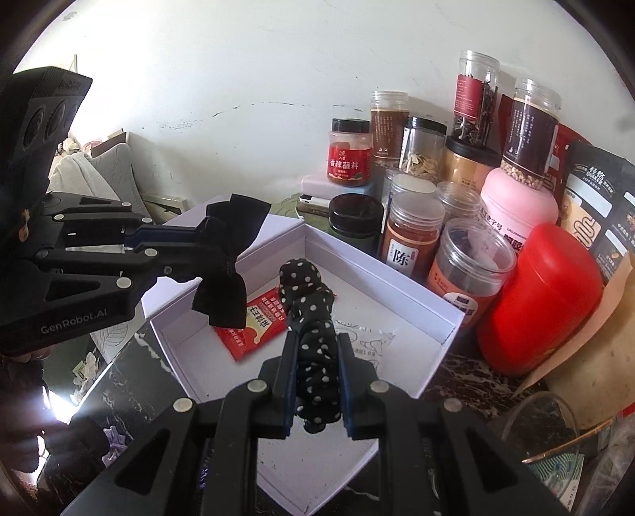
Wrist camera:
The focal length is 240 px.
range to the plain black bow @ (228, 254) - 0.15 m
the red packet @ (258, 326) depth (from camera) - 0.26 m
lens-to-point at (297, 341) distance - 0.11 m
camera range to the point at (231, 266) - 0.16 m
